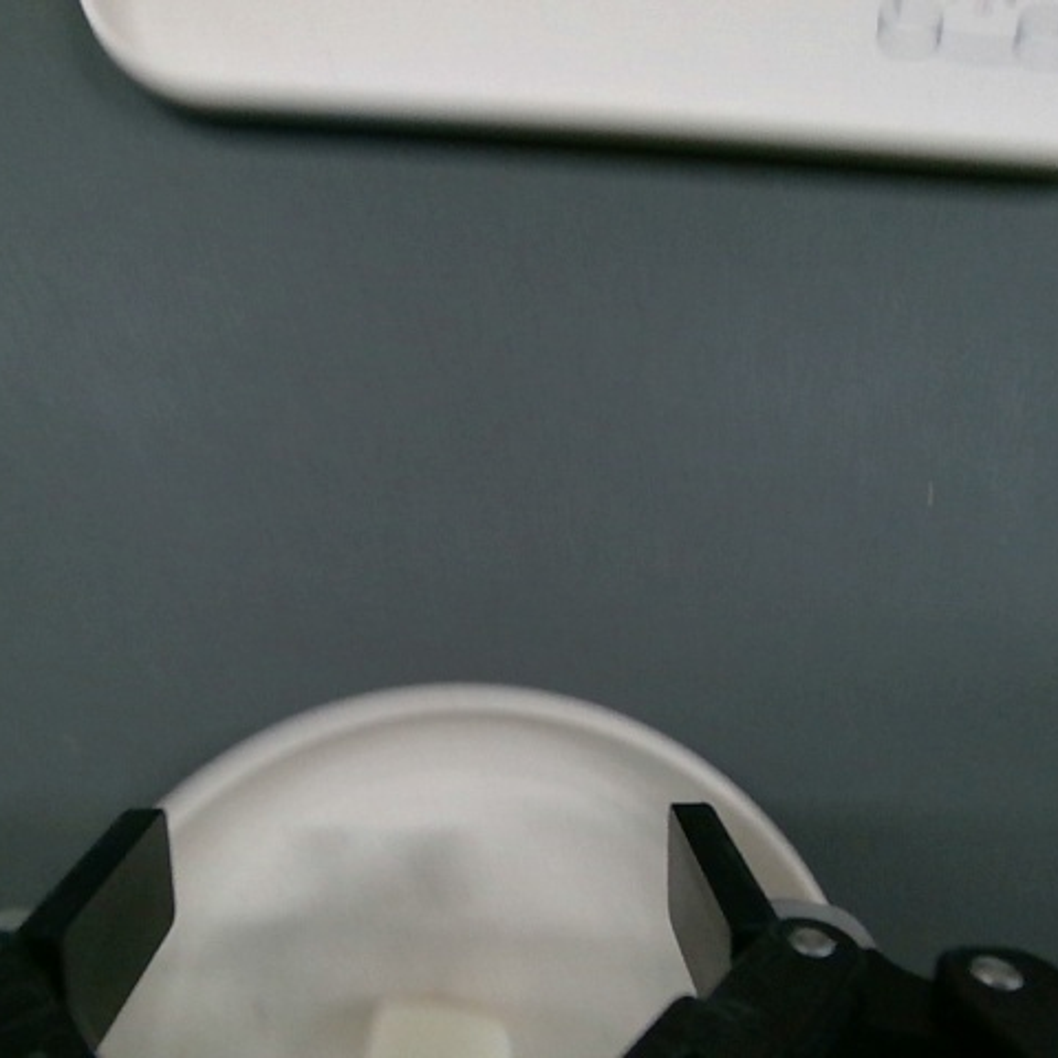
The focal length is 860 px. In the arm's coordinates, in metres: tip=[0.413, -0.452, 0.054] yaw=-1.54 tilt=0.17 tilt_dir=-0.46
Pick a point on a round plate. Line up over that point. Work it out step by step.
Round plate: at (437, 843)
Where the gripper would land: (419, 796)
Gap right in the image ≈ 0.005 m
Gap up in the image ≈ -0.012 m
Image right, in the arm's axes = (cos(yaw), sin(yaw)) = (cos(-1.54), sin(-1.54)) = (0.031, -1.000)
Image up, in the arm's axes = (-sin(yaw), cos(yaw)) = (1.000, 0.031)
Move = gap right · image right + gap up · image up = 0.005 · (0.031, -1.000) + (-0.012) · (1.000, 0.031) = (-0.012, -0.005) m
Target = tip + move = (0.413, -0.452) + (-0.012, -0.005) = (0.401, -0.457) m
Distance to move = √((-0.012)² + (-0.005)²) = 0.013 m
Lined up already (within 0.02 m)? 0.013 < 0.02, so yes
